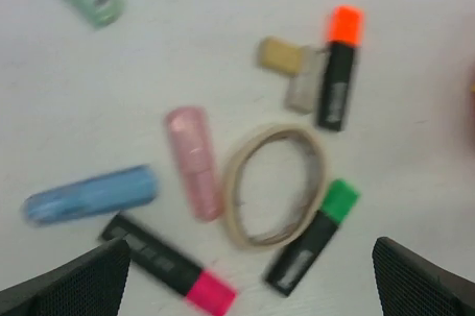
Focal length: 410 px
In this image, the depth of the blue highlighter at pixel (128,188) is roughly 0.280 metres.
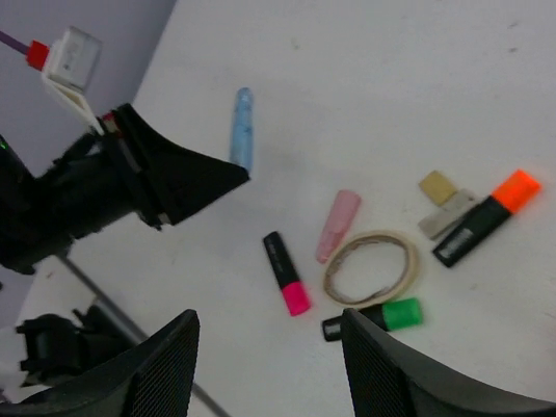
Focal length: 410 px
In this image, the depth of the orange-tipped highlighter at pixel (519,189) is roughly 0.354 metres.
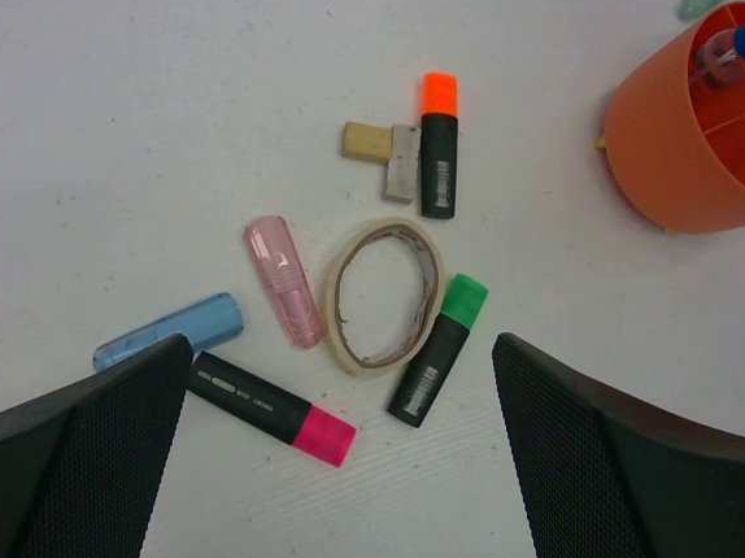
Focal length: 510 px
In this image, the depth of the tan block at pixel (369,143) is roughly 0.342 metres.
